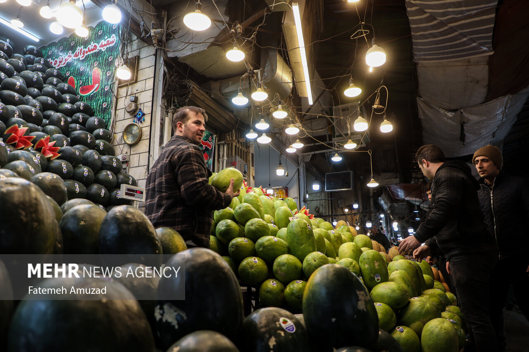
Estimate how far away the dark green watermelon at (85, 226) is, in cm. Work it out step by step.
Opposite edges: (82, 204), (82, 253)
Physical span ≈ 13.1 cm
Span in the image = 253 − 204 = 49 px
Focal length ≈ 310 px
Depth = focal length × physical span ÷ span in the image = 310 × 13.1 ÷ 49 = 82.9 cm
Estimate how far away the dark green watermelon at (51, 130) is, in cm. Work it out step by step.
Opposite edges: (41, 131), (61, 131)
Physical span ≈ 34.4 cm
Span in the image = 61 − 41 = 20 px
Depth = focal length × physical span ÷ span in the image = 310 × 34.4 ÷ 20 = 533.2 cm
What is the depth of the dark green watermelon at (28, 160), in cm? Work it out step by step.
Opposite edges: (8, 154), (41, 168)
Physical span ≈ 26.0 cm
Span in the image = √((41 − 8)² + (168 − 154)²) = 36 px
Depth = focal length × physical span ÷ span in the image = 310 × 26.0 ÷ 36 = 223.9 cm
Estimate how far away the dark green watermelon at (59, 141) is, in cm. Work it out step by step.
Opposite edges: (50, 140), (69, 140)
Physical span ≈ 33.8 cm
Span in the image = 69 − 50 = 19 px
Depth = focal length × physical span ÷ span in the image = 310 × 33.8 ÷ 19 = 551.5 cm
